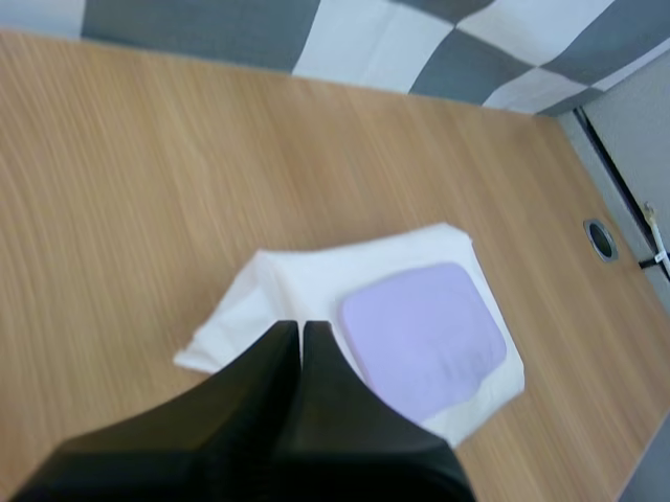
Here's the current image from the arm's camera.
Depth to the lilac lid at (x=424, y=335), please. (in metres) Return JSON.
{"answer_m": 0.208}
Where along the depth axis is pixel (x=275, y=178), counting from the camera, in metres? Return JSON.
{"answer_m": 0.303}
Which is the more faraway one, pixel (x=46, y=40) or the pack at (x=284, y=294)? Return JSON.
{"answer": "pixel (x=46, y=40)"}
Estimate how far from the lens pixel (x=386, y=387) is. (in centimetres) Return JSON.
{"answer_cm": 18.2}
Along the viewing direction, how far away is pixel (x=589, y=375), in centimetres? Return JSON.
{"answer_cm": 42.2}
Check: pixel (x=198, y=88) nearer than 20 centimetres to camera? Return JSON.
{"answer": false}
